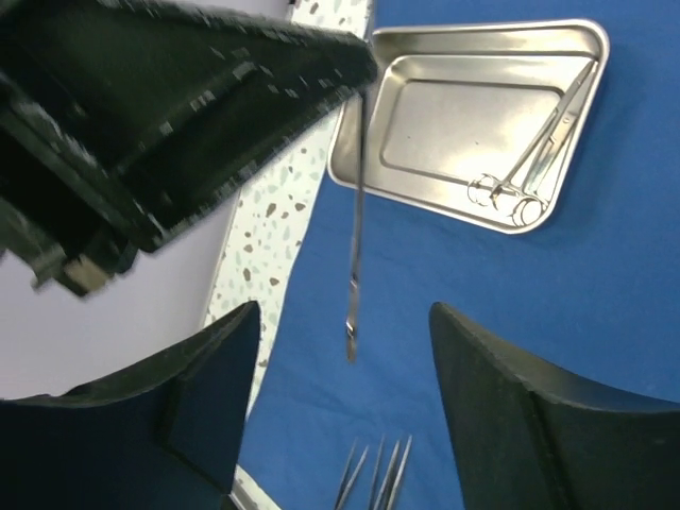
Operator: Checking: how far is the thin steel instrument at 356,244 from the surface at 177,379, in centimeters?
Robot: approx. 39.3 cm
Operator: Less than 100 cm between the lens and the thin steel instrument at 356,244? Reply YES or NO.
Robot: YES
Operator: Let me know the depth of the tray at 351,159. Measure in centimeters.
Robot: approx. 47.2 cm
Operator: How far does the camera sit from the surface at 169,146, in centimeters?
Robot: approx. 11.2 cm
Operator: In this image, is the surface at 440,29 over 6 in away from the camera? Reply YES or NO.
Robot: YES
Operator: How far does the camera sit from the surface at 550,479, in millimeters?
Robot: approx. 65 mm
